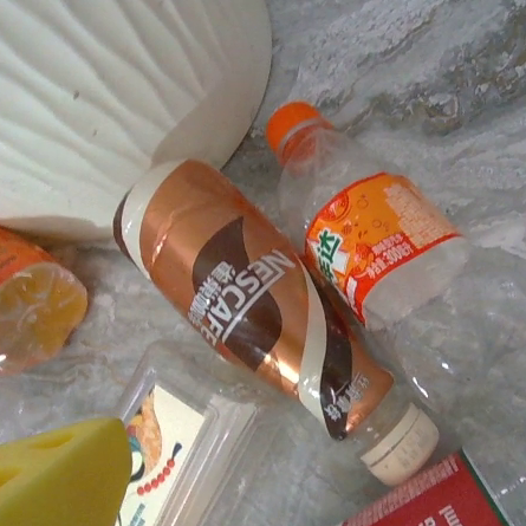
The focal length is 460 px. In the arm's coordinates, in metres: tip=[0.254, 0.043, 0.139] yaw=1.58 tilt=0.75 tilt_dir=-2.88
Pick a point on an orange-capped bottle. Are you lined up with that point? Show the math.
Orange-capped bottle: pixel (378, 245)
Spot straight below the gripper: (384, 417)
Gap right in the image ≈ 0.004 m
Gap up in the image ≈ 0.063 m
Image right, in the arm's axes = (cos(yaw), sin(yaw)) = (cos(1.58), sin(1.58)) = (-0.009, 1.000)
Image up, in the arm's axes = (-sin(yaw), cos(yaw)) = (-1.000, -0.009)
Move = gap right * image right + gap up * image up = 0.004 * (-0.009, 1.000) + 0.063 * (-1.000, -0.009) = (-0.063, 0.003) m
Target = tip + move = (0.254, 0.043) + (-0.063, 0.003) = (0.191, 0.046) m
Distance to move = sqrt((-0.063)^2 + 0.003^2) = 0.063 m
Lined up (within 0.02 m)? 0.063 >= 0.02, so no
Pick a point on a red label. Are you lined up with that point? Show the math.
Red label: pixel (432, 517)
Spot straight below the gripper: (384, 417)
Gap right in the image ≈ 0.016 m
Gap up in the image ≈ -0.030 m
Image right, in the arm's axes = (cos(yaw), sin(yaw)) = (cos(1.58), sin(1.58)) = (-0.009, 1.000)
Image up, in the arm's axes = (-sin(yaw), cos(yaw)) = (-1.000, -0.009)
Move = gap right * image right + gap up * image up = 0.016 * (-0.009, 1.000) + (-0.030) * (-1.000, -0.009) = (0.030, 0.016) m
Target = tip + move = (0.254, 0.043) + (0.030, 0.016) = (0.284, 0.059) m
Distance to move = sqrt(0.030^2 + 0.016^2) = 0.034 m
Lined up (within 0.02 m)? 0.034 >= 0.02, so no
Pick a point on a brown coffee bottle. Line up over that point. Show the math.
Brown coffee bottle: pixel (260, 310)
Spot straight below the gripper: (384, 417)
Gap right in the image ≈ -0.044 m
Gap up in the image ≈ 0.040 m
Image right, in the arm's axes = (cos(yaw), sin(yaw)) = (cos(1.58), sin(1.58)) = (-0.009, 1.000)
Image up, in the arm's axes = (-sin(yaw), cos(yaw)) = (-1.000, -0.009)
Move = gap right * image right + gap up * image up = -0.044 * (-0.009, 1.000) + 0.040 * (-1.000, -0.009) = (-0.040, -0.044) m
Target = tip + move = (0.254, 0.043) + (-0.040, -0.044) = (0.214, -0.001) m
Distance to move = sqrt((-0.040)^2 + (-0.044)^2) = 0.059 m
Lined up before moving (within 0.02 m)? 0.059 >= 0.02, so no
